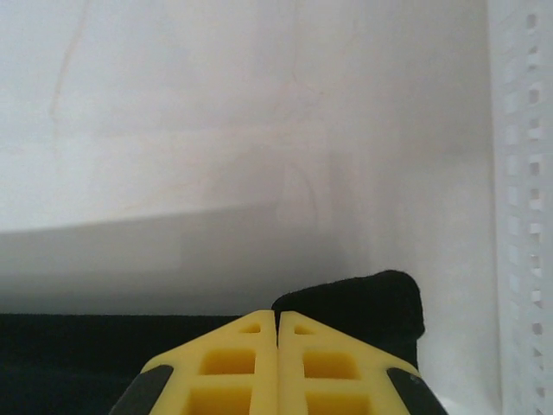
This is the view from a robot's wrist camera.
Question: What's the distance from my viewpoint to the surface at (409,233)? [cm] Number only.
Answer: 13.7

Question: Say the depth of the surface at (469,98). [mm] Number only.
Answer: 134

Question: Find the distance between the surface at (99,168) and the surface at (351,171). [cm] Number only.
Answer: 9.5

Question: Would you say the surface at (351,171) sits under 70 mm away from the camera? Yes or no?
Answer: no

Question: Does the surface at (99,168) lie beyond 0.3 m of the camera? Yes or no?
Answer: no

